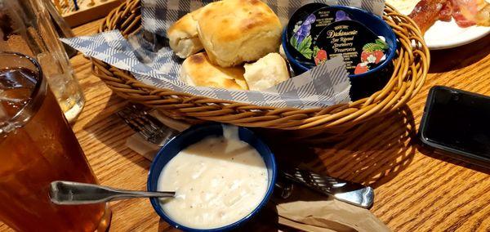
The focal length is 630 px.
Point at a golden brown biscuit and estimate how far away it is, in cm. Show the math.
Position in the image: (211, 73)
Edges: (182, 67), (246, 82)
Apparent size = √((246 − 182)² + (82 − 67)²) = 66 px
Physical size ≈ 6.0 cm
Depth = focal length × physical size / apparent size = 630 × 6.0 / 66 = 57.3 cm
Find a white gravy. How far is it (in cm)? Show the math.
Position in the image: (214, 181)
Edges: (162, 207), (261, 158)
Apparent size = √((261 − 162)² + (207 − 158)²) = 110 px
Physical size ≈ 8.8 cm
Depth = focal length × physical size / apparent size = 630 × 8.8 / 110 = 50.4 cm
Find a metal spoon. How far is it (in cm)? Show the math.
Position in the image: (93, 193)
Edges: (49, 193), (173, 194)
Apparent size = √((173 − 49)² + (194 − 193)²) = 124 px
Physical size ≈ 8.7 cm
Depth = focal length × physical size / apparent size = 630 × 8.7 / 124 = 44.2 cm
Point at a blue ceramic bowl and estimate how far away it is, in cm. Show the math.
Position in the image: (369, 24)
Edges: (286, 55), (392, 31)
Apparent size = √((392 − 286)² + (55 − 31)²) = 109 px
Physical size ≈ 10.3 cm
Depth = focal length × physical size / apparent size = 630 × 10.3 / 109 = 59.5 cm
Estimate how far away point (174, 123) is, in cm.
56.1
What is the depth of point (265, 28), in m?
0.580
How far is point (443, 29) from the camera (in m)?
0.642
